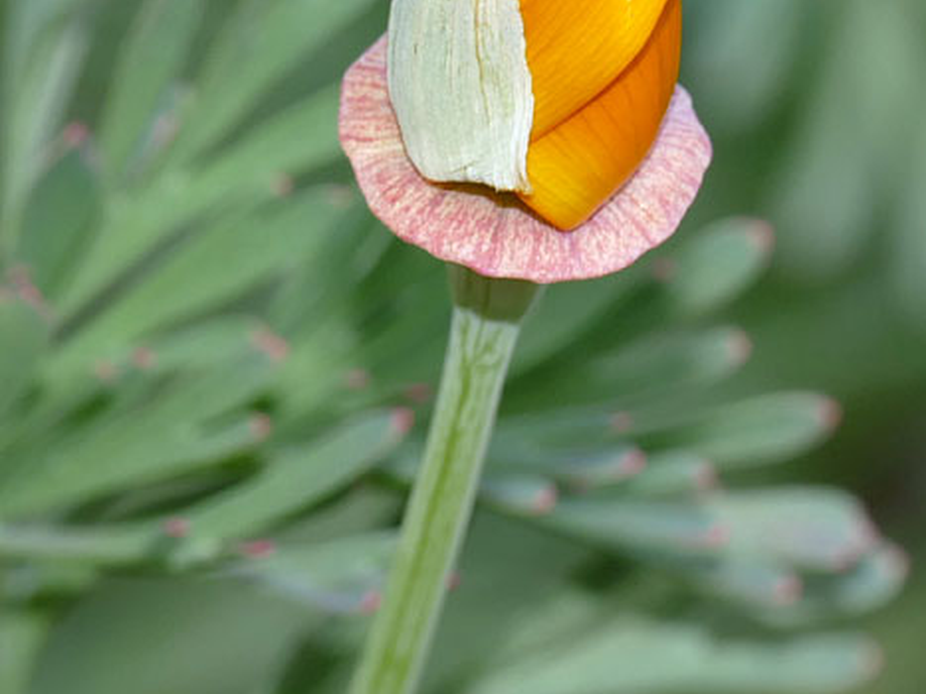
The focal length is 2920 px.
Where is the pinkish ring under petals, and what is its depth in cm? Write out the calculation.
Position in the image: (502, 217)
Opposite edges: (355, 169), (677, 221)
Size in pixels = √((677 − 355)² + (221 − 169)²) = 326 px
Physical size ≈ 1.3 cm
Distance from the camera = focal length × physical size ÷ size in pixels = 2920 × 1.3 ÷ 326 = 11.6 cm
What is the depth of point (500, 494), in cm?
16.0
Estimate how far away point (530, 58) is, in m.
0.117
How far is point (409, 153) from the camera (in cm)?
12.1
